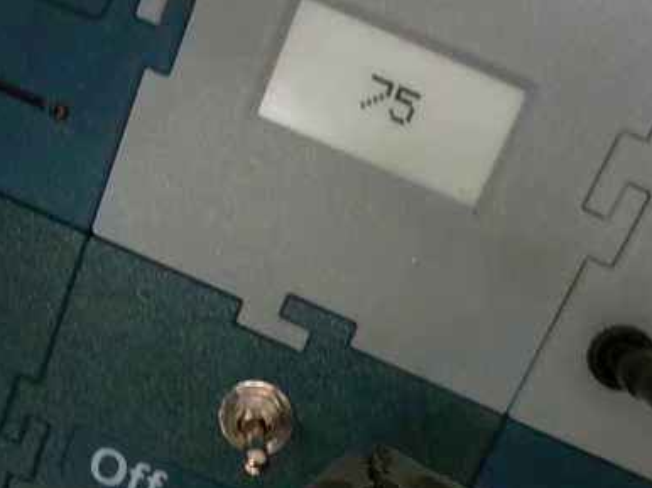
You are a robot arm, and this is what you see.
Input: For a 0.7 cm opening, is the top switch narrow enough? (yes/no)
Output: no
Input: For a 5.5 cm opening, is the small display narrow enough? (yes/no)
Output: yes
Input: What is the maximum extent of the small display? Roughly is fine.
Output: 5 cm
